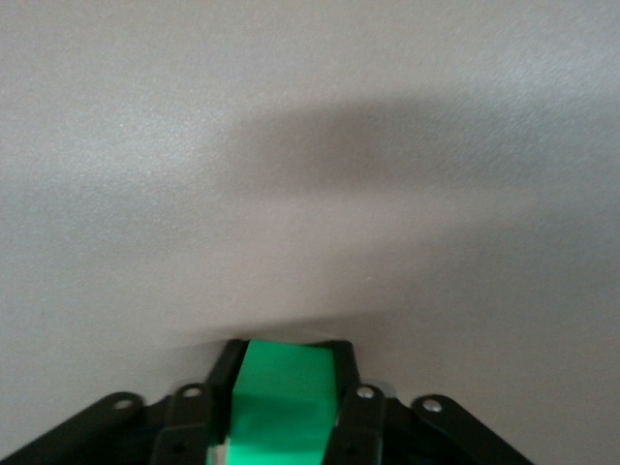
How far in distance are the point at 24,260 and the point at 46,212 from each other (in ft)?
0.071

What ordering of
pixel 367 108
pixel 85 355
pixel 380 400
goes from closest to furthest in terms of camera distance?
pixel 380 400 < pixel 367 108 < pixel 85 355

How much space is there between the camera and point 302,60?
0.428ft

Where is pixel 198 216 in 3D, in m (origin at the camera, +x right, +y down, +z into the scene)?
(-0.044, -0.008, 0.142)

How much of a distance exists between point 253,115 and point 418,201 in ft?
0.221

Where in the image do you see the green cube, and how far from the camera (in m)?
(284, 403), 0.123 m

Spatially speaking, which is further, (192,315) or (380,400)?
(192,315)

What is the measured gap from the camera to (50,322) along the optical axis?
151mm

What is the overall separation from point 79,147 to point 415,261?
5.22 inches

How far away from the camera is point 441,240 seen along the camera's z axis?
14.1 cm

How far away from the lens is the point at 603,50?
127mm

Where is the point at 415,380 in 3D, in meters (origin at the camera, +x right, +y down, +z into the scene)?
(0.042, 0.059, 0.152)

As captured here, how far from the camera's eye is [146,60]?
0.133 meters

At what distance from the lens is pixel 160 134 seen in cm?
13.7

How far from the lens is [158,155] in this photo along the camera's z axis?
138mm

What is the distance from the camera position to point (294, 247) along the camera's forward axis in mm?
143

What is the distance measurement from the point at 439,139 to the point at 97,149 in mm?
126

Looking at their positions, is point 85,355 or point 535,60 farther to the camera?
point 85,355
